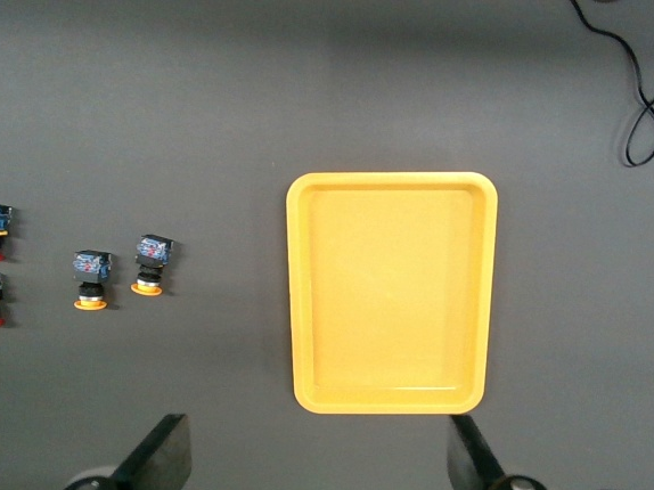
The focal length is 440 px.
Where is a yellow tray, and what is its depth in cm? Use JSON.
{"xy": [390, 250], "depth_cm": 59.5}
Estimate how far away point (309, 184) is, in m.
0.549
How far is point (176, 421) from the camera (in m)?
0.143
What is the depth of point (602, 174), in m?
0.565
